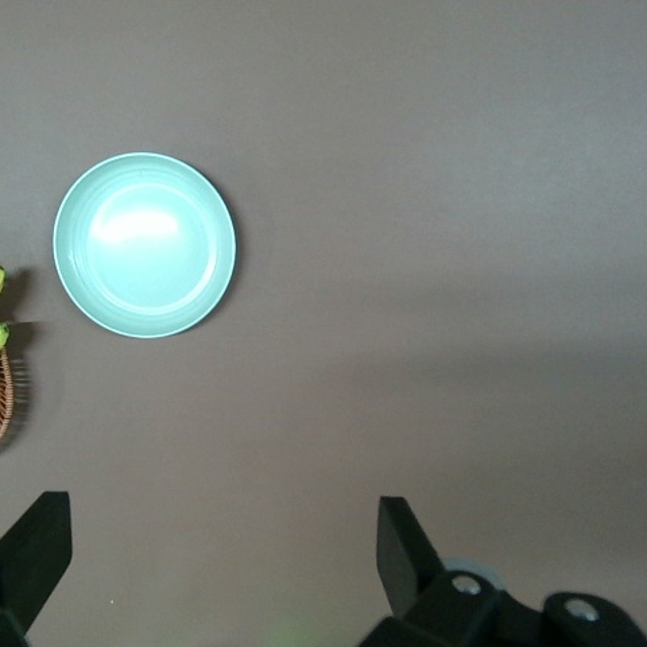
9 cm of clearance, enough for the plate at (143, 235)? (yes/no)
No

